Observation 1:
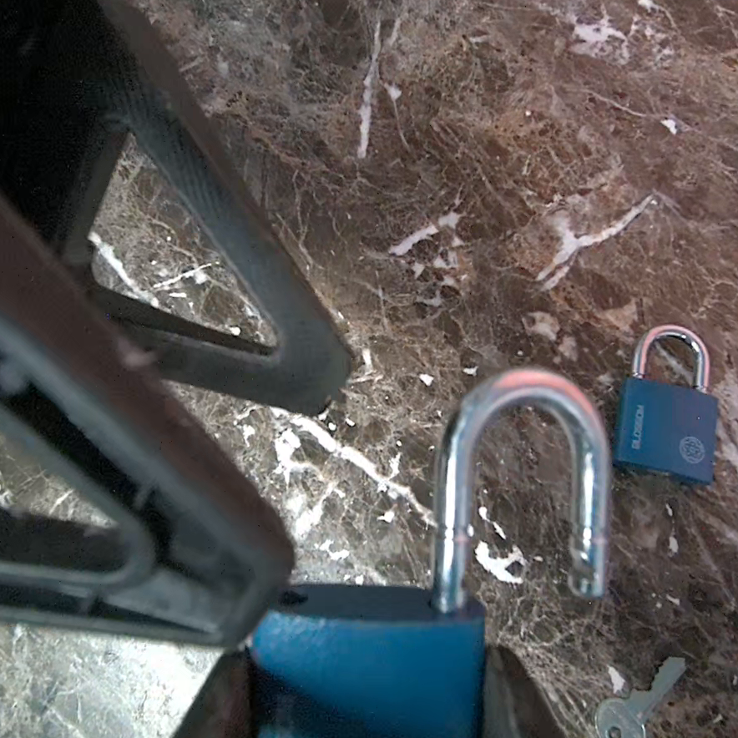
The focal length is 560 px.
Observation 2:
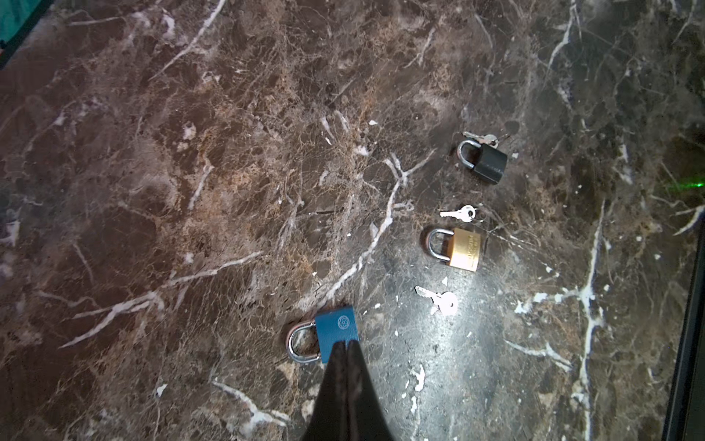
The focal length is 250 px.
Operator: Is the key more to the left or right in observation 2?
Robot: right
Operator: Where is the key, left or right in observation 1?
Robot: right
